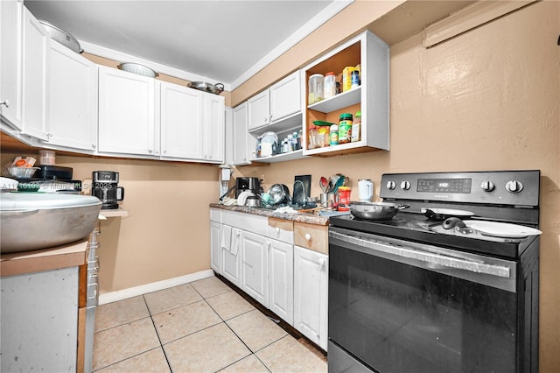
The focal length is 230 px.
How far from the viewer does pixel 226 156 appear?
2.94 metres

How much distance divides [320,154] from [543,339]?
62.9 inches

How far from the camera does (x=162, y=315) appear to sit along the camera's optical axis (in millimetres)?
2041

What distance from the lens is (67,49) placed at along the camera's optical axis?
1783 millimetres

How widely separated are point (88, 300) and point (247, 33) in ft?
7.13

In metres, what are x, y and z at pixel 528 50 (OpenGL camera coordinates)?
(1.24, 0.68, -1.16)

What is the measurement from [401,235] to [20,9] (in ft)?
7.67

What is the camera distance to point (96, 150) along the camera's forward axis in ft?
6.70

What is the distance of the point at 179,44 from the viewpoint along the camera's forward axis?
7.20ft

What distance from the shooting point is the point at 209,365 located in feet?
4.84

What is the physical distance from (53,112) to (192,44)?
4.10ft

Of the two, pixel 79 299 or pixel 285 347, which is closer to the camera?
pixel 79 299

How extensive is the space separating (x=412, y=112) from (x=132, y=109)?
2.38m

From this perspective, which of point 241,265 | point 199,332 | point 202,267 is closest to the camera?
point 199,332

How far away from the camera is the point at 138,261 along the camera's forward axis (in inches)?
98.2

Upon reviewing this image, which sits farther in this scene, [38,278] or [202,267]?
[202,267]

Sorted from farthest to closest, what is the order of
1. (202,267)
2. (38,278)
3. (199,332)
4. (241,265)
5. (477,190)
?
1. (202,267)
2. (241,265)
3. (199,332)
4. (477,190)
5. (38,278)

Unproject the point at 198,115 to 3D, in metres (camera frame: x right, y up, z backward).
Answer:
(-0.90, 0.79, -2.58)

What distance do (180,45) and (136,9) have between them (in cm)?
46

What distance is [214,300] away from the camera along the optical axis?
228cm

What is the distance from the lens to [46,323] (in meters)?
0.64

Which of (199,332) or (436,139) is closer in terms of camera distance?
(436,139)

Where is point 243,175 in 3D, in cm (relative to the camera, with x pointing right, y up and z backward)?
(-49, 15, -313)
